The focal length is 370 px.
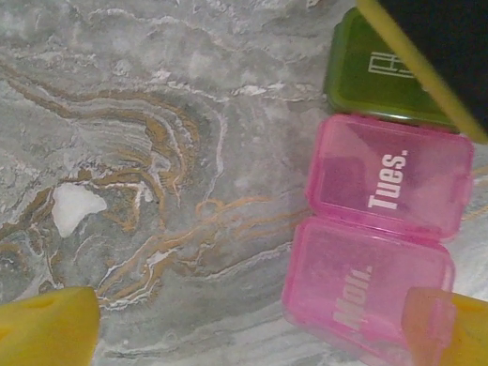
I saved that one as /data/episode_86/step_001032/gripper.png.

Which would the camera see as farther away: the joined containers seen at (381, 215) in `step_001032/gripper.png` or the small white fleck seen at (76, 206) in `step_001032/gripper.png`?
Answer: The more distant is the small white fleck.
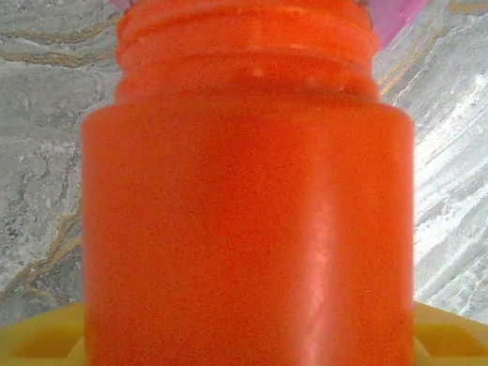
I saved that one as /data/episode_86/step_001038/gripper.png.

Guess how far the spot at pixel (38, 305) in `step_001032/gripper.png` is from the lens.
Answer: Maybe 3.2 inches.
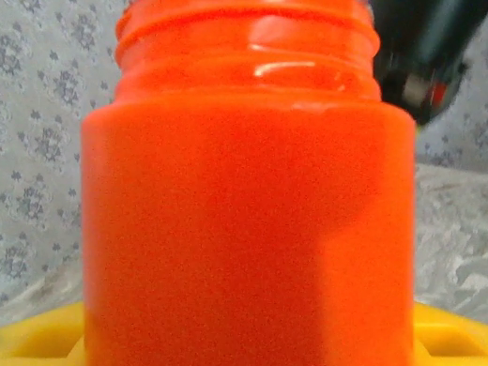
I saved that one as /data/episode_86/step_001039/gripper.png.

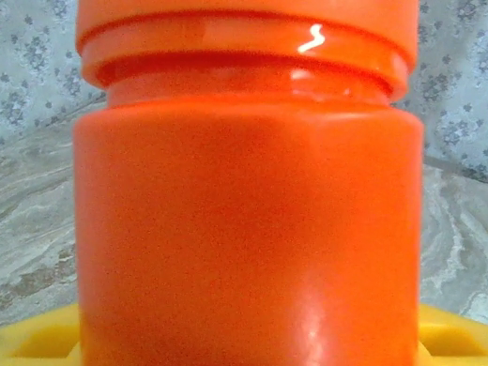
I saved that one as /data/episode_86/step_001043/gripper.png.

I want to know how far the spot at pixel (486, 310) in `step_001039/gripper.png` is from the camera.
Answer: It's roughly 14.5 inches from the lens.
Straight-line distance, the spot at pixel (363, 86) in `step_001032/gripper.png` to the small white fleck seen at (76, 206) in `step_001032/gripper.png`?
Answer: Looks like 4.2 inches.
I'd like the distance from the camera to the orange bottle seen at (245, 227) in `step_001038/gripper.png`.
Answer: Maybe 1.9 inches.
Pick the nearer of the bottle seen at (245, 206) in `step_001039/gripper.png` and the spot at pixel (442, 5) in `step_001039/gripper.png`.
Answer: The bottle seen at (245, 206) in `step_001039/gripper.png` is nearer the lens.
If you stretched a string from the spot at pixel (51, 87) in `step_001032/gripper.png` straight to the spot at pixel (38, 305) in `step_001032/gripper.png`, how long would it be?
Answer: About 3.5 inches.
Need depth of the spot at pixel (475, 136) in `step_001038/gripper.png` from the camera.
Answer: Close to 4.6 inches.
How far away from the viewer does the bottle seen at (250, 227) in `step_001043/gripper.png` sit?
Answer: About 1.8 inches.
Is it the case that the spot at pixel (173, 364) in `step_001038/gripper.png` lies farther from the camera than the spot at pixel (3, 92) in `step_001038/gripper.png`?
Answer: nope
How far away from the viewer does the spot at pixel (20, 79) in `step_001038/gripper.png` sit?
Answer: 4.1 inches.
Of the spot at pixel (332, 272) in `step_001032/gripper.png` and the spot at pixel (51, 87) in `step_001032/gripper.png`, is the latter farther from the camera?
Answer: yep
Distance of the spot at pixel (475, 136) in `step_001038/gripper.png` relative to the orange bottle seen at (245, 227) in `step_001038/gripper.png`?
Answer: About 4.1 inches, straight-line.
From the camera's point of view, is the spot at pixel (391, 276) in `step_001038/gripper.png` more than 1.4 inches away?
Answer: yep
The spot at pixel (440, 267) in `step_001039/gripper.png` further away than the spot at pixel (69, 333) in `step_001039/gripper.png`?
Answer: yep
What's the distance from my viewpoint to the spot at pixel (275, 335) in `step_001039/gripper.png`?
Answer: I'd say 1.9 inches.
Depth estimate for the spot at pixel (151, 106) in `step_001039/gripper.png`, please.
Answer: Close to 1.9 inches.
